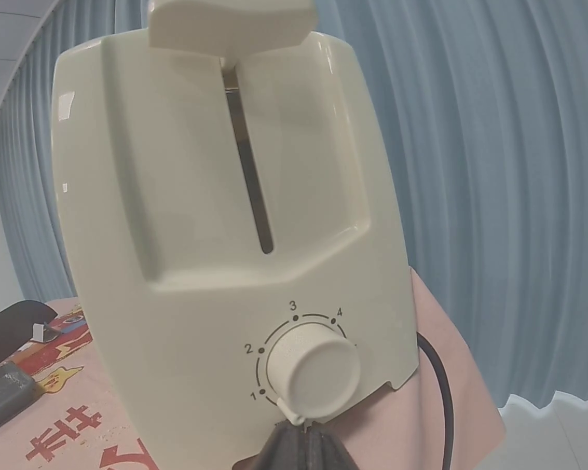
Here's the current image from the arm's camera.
How far is the point at (110, 335) from me, looking through this camera? No need to be exact. ~66 millimeters
Depth to the point at (231, 298), please. No need to be exact. ~79 millimeters
At what distance from the camera does the point at (130, 410) appear? No need to be exact. ~66 millimeters
Which is the more distant of the point at (494, 80) and the point at (204, 109)? the point at (494, 80)
does the point at (438, 61) exceed 430 millimeters in distance from the camera yes
For this image, determine the depth of the point at (427, 247). No need to be exact. ~823 millimeters
Distance, the point at (427, 247) to the point at (204, 109)? No need to be exact. ~878 millimeters
